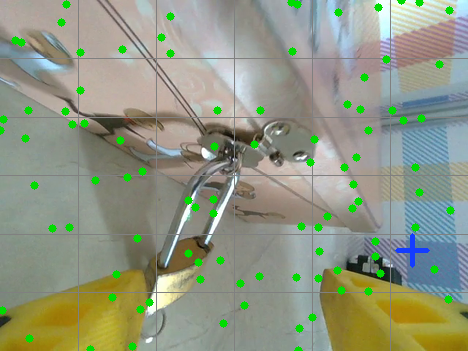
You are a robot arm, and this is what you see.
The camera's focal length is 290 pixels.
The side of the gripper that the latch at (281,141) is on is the right.
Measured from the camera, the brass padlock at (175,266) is 4 inches away.
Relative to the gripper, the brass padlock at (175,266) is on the left.
